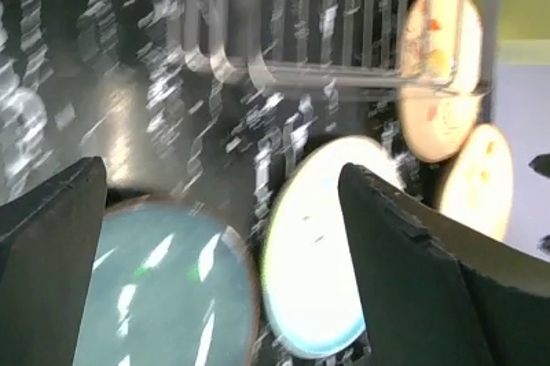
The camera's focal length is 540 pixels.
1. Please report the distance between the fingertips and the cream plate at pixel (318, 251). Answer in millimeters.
It measures 376 millimeters.
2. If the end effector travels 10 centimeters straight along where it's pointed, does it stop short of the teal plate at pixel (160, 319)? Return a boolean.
False
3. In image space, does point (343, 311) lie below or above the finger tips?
In the image, point (343, 311) is below the finger tips.
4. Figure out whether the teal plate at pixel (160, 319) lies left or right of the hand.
Left for the teal plate at pixel (160, 319).
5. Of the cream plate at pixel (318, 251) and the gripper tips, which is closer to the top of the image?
The gripper tips are closer to the top edge than the cream plate at pixel (318, 251).
